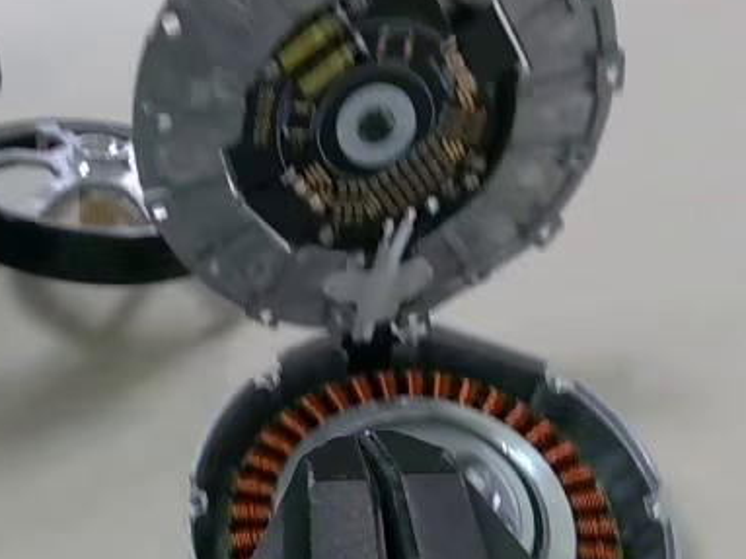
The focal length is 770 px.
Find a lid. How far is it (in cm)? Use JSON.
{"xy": [376, 90], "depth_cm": 13.8}
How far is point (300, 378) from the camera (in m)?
0.17
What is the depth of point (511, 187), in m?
0.15
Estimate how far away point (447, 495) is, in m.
0.08
